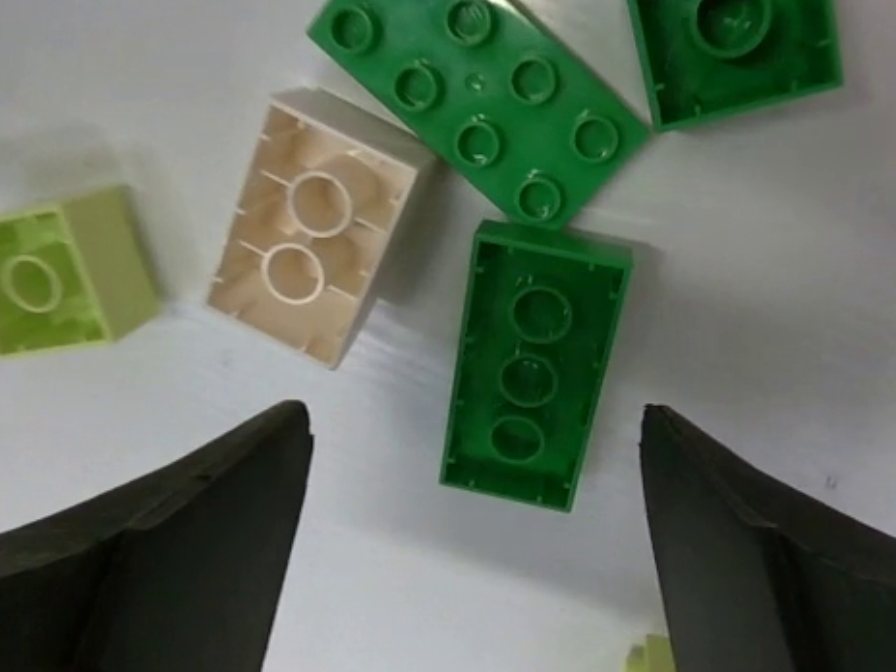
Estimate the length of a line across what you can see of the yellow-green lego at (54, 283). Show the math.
Real size ≈ 3.1 cm
Endpoints: (36, 208), (69, 347)
Size in pixels = sqrt((69 - 36)^2 + (347 - 208)^2) = 143 px
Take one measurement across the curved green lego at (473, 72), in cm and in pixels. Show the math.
Real size ≈ 3.1 cm
Endpoints: (417, 134), (527, 14)
Size in pixels = sqrt((527 - 417)^2 + (134 - 14)^2) = 163 px
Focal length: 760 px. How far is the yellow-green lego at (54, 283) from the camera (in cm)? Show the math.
Depth = focal length * real size / size in pixels = 760 * 3.1 / 143 = 16.5 cm
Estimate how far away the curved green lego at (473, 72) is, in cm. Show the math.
Depth = focal length * real size / size in pixels = 760 * 3.1 / 163 = 14.5 cm
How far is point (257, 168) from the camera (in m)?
0.146
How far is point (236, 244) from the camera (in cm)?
15.3
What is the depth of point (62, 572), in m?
0.068
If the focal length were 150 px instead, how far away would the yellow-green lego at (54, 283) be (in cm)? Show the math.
Depth = focal length * real size / size in pixels = 150 * 3.1 / 143 = 3.3 cm
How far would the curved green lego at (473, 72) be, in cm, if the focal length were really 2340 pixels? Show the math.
Depth = focal length * real size / size in pixels = 2340 * 3.1 / 163 = 44.5 cm
